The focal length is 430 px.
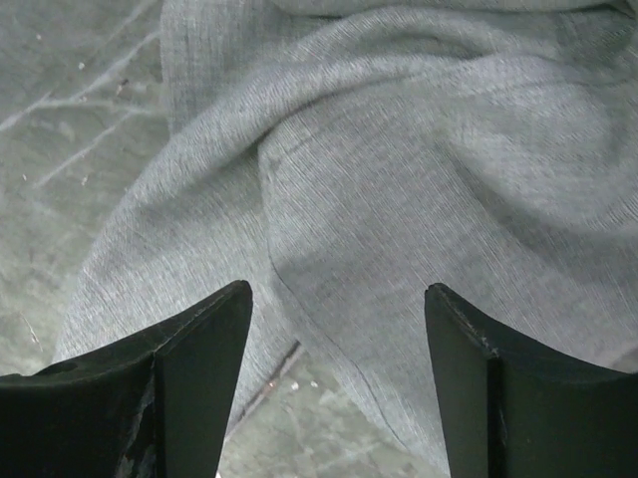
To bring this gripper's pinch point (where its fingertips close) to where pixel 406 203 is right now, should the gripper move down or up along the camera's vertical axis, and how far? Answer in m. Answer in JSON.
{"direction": "up", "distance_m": 0.032}

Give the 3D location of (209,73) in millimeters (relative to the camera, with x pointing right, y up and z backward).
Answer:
(-45, 68, -181)

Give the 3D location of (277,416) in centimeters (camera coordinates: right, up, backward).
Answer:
(-1.9, -8.2, -20.1)

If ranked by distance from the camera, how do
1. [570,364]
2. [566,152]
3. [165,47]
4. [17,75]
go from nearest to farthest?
1. [570,364]
2. [566,152]
3. [165,47]
4. [17,75]

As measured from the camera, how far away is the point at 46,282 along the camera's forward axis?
213mm

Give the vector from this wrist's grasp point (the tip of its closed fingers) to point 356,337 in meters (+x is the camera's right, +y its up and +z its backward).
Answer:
(0.009, -0.023, -0.032)

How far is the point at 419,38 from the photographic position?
162mm

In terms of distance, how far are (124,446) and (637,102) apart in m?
0.18

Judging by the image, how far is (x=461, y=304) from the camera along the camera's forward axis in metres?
0.11

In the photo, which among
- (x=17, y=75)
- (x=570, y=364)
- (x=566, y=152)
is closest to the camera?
(x=570, y=364)

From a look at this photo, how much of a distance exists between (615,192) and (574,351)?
2.58 inches

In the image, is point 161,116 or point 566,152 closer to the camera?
point 566,152

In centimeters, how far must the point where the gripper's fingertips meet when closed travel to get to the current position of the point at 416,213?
4.7

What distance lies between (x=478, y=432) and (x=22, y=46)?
23.8 centimetres

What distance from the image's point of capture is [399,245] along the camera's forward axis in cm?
17.2

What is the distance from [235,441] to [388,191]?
0.448ft

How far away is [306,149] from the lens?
169 mm

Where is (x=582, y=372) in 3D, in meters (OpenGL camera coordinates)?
(0.041, -0.021, -0.064)

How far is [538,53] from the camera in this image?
153mm

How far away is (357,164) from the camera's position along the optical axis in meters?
0.17

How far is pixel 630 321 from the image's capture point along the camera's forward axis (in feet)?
0.54

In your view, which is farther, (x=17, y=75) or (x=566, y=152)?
(x=17, y=75)

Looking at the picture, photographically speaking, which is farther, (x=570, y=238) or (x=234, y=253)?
(x=234, y=253)

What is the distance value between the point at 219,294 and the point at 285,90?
0.262 ft

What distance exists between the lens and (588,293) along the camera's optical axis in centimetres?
16.3

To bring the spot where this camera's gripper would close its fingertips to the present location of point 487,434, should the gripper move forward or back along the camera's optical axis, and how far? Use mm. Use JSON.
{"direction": "back", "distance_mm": 71}

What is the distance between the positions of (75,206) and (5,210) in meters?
0.04
